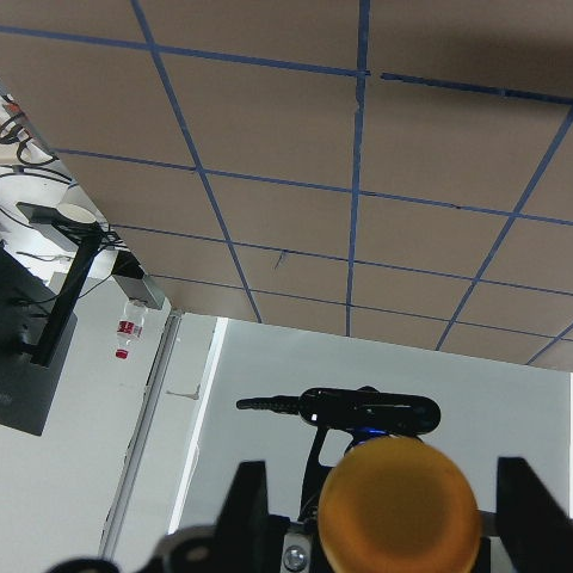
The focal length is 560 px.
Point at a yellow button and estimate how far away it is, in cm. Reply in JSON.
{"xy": [396, 506], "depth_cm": 14.9}
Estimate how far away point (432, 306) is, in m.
1.212
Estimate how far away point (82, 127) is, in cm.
80.4
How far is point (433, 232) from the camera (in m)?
0.917
